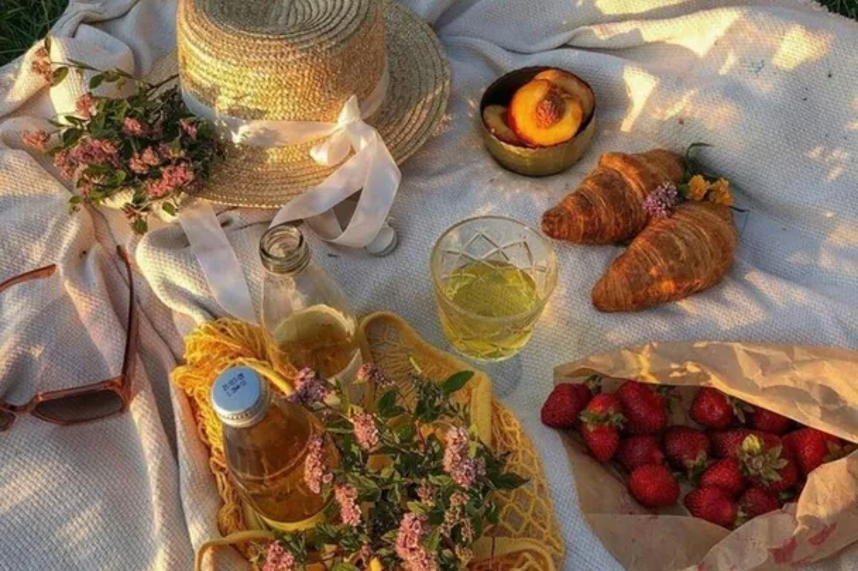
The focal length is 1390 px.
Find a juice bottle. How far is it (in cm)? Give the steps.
Position in the image: (267, 449)
Edge pixels: (233, 367), (301, 527)
Size in the image = √((301 − 233)² + (527 − 367)²) = 174 px
Real size ≈ 11.7 cm
Depth = focal length × real size ÷ size in the image = 1390 × 11.7 ÷ 174 = 93.5 cm
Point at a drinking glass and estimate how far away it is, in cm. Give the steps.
Position in the image: (491, 285)
Edge pixels: (483, 360), (500, 216)
Size in the image = √((500 − 483)² + (360 − 216)²) = 145 px
Real size ≈ 11.9 cm
Depth = focal length × real size ÷ size in the image = 1390 × 11.9 ÷ 145 = 114.1 cm
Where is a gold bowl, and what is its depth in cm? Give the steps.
Position in the image: (532, 154)
Edge pixels: (486, 89), (569, 167)
Size in the image = √((569 − 486)² + (167 − 89)²) = 114 px
Real size ≈ 9.9 cm
Depth = focal length × real size ÷ size in the image = 1390 × 9.9 ÷ 114 = 120.7 cm
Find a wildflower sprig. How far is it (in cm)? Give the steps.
Position in the image: (126, 143)
Edge pixels: (31, 66), (202, 183)
Size in the image = √((202 − 31)² + (183 − 66)²) = 207 px
Real size ≈ 16.8 cm
Depth = focal length × real size ÷ size in the image = 1390 × 16.8 ÷ 207 = 112.8 cm
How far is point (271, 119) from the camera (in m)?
1.12
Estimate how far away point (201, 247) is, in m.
1.14
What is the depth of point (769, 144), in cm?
119.5
